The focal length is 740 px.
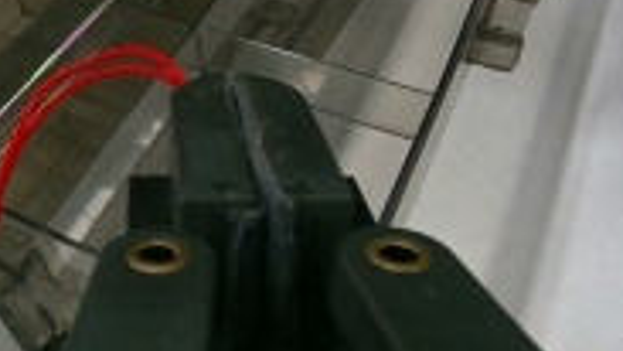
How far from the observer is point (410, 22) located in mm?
322

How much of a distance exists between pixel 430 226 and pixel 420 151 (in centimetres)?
10.8

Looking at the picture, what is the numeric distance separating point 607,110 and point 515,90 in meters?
0.031

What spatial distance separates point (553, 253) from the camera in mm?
254

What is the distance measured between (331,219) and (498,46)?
119 millimetres

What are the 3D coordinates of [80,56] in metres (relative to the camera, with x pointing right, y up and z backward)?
(-0.056, 0.029, -0.172)

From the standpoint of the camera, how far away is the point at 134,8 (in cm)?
18.5

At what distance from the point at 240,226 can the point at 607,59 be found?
10.20 inches

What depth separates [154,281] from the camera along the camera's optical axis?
6.8 centimetres

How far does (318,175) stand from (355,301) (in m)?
0.018

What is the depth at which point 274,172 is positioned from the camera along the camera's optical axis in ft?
0.279

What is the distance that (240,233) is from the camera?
0.262ft

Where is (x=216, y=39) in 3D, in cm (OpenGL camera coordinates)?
(-2.7, 3.9, -20.8)

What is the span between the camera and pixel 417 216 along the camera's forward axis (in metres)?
0.262

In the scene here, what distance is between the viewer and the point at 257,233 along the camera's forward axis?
3.18 inches

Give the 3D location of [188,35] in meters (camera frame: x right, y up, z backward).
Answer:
(-0.033, 0.038, -0.195)

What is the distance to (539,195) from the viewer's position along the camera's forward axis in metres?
0.267
